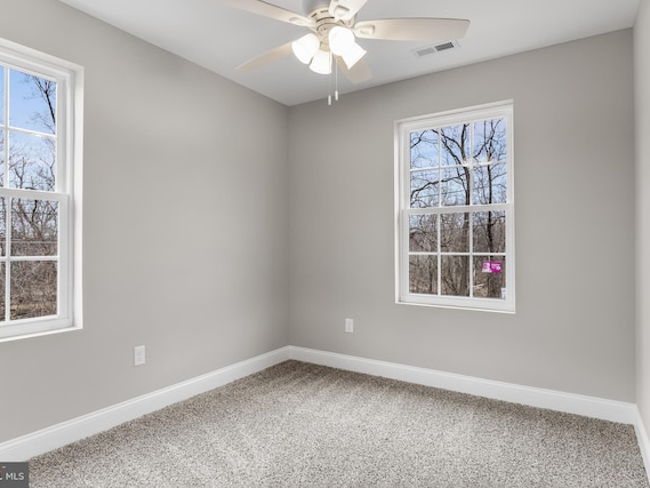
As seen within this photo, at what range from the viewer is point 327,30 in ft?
6.12

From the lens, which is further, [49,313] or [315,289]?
[315,289]

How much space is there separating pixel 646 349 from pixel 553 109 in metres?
1.66

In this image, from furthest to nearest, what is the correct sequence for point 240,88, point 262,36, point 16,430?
point 240,88 > point 262,36 > point 16,430

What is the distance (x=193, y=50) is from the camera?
2.99m

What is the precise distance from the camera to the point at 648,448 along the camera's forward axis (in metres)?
2.23

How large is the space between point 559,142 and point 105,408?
11.6ft

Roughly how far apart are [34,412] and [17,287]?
70cm

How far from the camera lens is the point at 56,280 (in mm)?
2453

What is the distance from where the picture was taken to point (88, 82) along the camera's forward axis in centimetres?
250

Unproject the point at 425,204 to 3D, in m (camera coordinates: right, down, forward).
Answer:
(0.87, -0.35, 3.57)

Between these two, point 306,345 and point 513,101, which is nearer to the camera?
point 513,101

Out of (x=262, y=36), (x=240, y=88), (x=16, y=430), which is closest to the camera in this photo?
(x=16, y=430)

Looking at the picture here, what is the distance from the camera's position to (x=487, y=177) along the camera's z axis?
3.31m

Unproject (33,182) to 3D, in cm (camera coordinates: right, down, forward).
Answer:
(-171, -36, 237)

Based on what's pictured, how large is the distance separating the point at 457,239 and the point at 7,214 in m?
3.08

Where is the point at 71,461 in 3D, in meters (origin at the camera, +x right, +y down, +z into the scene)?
(-1.37, 1.17, 2.18)

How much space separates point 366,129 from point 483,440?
2.60m

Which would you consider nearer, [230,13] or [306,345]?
[230,13]

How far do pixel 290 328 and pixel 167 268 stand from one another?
1.61 m

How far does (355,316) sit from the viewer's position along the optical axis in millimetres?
3803

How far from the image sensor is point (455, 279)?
3.42 meters

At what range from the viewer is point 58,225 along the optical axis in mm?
2458
